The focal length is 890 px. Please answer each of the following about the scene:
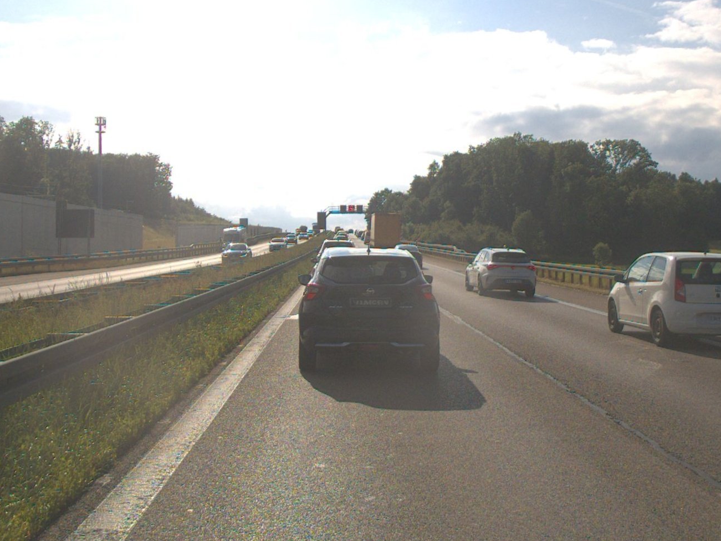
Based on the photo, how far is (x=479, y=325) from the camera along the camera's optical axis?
57.2 ft

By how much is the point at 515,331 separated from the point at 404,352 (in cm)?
597

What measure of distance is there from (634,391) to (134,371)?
5.24 m

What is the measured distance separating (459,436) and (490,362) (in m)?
4.65

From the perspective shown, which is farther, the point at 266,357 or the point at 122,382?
the point at 266,357

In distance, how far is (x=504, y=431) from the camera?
7434mm

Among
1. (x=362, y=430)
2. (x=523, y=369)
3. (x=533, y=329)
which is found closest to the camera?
(x=362, y=430)

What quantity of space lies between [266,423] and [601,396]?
362 centimetres

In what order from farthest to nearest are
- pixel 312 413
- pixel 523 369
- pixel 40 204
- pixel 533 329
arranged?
pixel 40 204, pixel 533 329, pixel 523 369, pixel 312 413

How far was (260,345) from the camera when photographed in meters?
13.6

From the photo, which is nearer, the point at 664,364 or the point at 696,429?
the point at 696,429

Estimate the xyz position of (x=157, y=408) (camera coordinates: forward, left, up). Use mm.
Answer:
(7785, 1756, -1135)

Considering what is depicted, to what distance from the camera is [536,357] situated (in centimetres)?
1239

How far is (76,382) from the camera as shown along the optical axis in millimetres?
7578

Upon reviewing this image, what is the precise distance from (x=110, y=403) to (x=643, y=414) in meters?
4.76

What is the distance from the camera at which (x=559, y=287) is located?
3337 centimetres

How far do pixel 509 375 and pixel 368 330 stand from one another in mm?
1755

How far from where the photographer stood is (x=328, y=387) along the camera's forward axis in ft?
32.0

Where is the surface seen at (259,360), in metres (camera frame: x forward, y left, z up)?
(11.97, 1.35, -1.14)

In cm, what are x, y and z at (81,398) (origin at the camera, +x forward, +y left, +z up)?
(736, 228, -99)

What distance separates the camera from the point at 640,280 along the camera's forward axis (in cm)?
1597

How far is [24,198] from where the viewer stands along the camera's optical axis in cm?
6894
